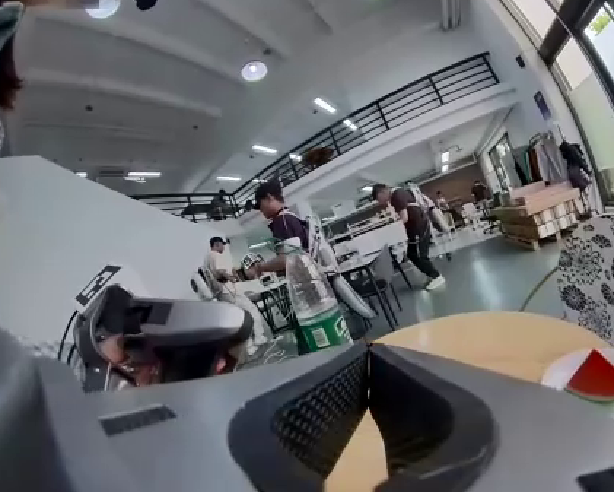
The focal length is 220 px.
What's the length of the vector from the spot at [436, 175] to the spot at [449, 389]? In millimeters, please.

6279mm

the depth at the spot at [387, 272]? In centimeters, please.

198.1cm

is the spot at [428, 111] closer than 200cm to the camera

no

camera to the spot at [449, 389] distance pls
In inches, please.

2.2in

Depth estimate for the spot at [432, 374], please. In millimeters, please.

66mm

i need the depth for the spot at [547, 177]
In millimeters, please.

1766mm

